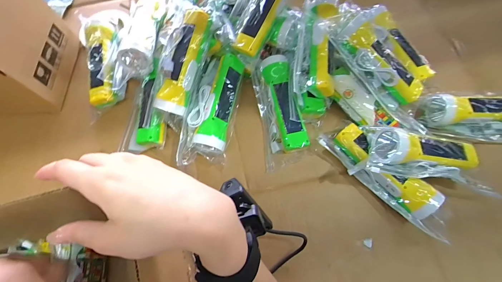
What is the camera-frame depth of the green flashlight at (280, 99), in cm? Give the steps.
Edges: (270, 55), (297, 149)
Actual size across the view ≈ 16.7 cm
Apparent size = √((297 − 270)² + (149 − 55)²) = 98 px
Focal length ≈ 250 px
Depth = focal length × actual size ÷ apparent size = 250 × 16.7 ÷ 98 = 42.6 cm
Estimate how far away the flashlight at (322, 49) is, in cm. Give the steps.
Edges: (324, 2), (321, 97)
Actual size across the view ≈ 15.9 cm
Apparent size = √((324 − 321)² + (97 − 2)²) = 95 px
Depth = focal length × actual size ÷ apparent size = 250 × 15.9 ÷ 95 = 41.8 cm
